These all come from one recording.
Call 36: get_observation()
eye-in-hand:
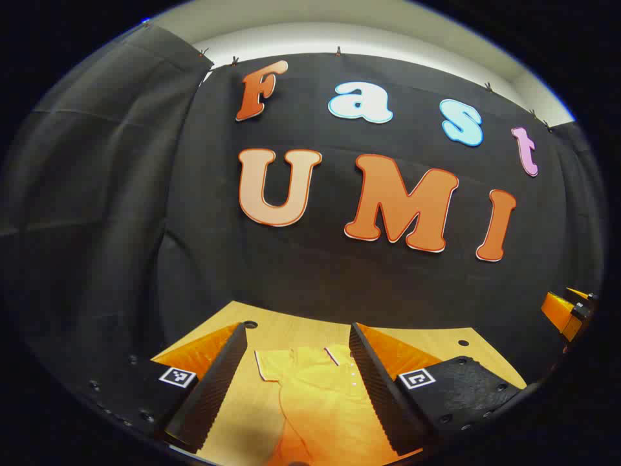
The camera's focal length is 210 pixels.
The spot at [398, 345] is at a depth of 0.108 metres.
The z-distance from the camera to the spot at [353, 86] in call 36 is 0.637 metres.
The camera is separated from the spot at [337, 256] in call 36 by 0.689 metres.
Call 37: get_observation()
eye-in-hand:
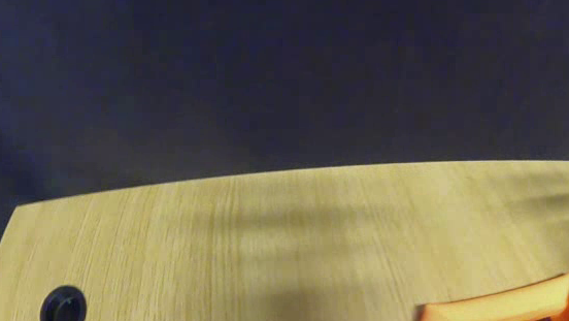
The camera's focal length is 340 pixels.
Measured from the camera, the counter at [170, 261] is 0.239 metres away.
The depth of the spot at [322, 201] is 0.282 metres.
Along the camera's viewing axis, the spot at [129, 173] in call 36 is 0.501 metres out.
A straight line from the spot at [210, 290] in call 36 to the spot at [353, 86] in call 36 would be 1.126 metres long.
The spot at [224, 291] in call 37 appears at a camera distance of 0.214 metres.
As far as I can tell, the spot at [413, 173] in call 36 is 0.620 metres from the camera.
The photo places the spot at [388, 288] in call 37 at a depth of 0.207 metres.
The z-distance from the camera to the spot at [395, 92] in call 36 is 0.605 metres.
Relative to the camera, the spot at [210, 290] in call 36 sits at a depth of 0.741 metres.
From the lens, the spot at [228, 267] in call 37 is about 0.231 metres away.
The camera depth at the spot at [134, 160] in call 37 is 0.293 metres.
